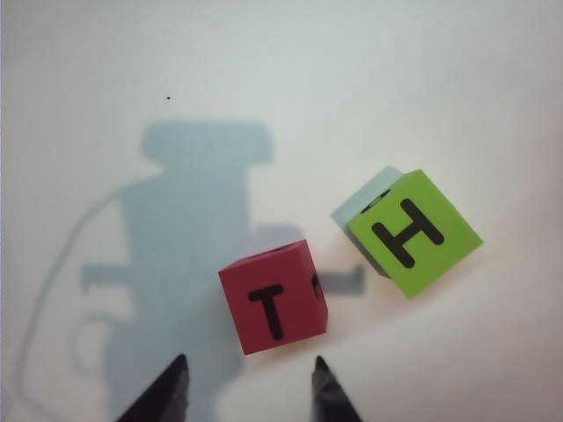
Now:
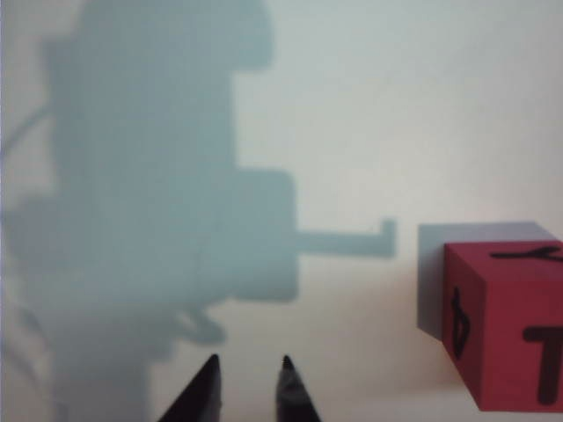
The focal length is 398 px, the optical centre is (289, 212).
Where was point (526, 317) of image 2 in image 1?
[244, 283]
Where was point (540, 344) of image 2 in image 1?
[260, 301]
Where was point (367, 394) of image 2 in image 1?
[228, 378]
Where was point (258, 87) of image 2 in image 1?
[107, 193]
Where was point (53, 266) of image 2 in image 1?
[10, 340]
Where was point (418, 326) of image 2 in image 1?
hidden
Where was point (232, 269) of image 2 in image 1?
[119, 312]
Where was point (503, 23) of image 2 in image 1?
[231, 122]
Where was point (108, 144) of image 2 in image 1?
[29, 250]
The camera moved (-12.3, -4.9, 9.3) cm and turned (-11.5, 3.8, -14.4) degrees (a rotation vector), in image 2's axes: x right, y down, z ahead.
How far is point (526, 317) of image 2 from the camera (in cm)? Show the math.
Same point in image 1: (244, 283)
Lens distortion: small
Corrected for the turn = (244, 283) rotated by (11.5, -3.8, 14.4) degrees = (212, 187)
Shift in x = 212 - 526 = -314 px
Pixels from centre = 212 - 289 = -77 px
Depth = (focal length * move right - pixels from centre * move ahead) / shift = (398 * (-12.3) - (-77) * 9.3) / (-314) = (-4895.4 - (-716.1)) / (-314) = -4179.3 / (-314) = 13.3 cm
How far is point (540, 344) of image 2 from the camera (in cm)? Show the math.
Same point in image 1: (260, 301)
Lens distortion: small
Corrected for the turn = (260, 301) rotated by (11.5, -3.8, 14.4) degrees = (223, 208)
Shift in x = 223 - 540 = -317 px
Pixels from centre = 223 - 289 = -66 px
Depth = (focal length * move right - pixels from centre * move ahead) / shift = (398 * (-12.3) - (-66) * 9.3) / (-317) = (-4895.4 - (-613.8)) / (-317) = -4281.6 / (-317) = 13.5 cm
